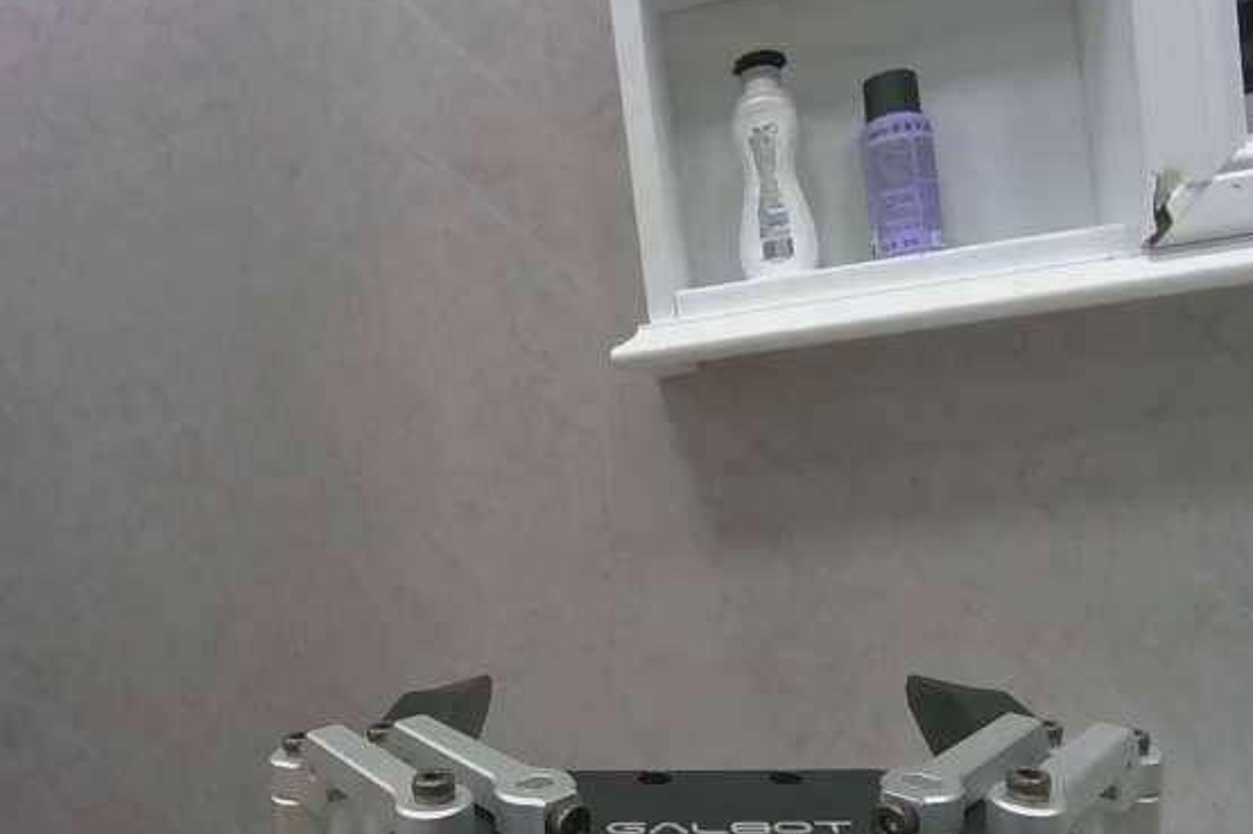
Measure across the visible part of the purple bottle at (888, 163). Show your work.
Actual size ≈ 4.2 cm
Opposite edges: (863, 166), (933, 159)
Size in pixels = sqrt((933 - 863)^2 + (166 - 159)^2) = 70 px
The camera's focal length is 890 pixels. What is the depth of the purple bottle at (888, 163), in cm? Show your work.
Distance = focal length * actual size / size in pixels = 890 * 4.2 / 70 = 53.4 cm
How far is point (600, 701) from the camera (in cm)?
67.3
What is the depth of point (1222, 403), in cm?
56.9
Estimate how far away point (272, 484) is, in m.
0.72
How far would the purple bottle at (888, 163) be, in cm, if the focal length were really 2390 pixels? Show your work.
Distance = focal length * actual size / size in pixels = 2390 * 4.2 / 70 = 143.4 cm
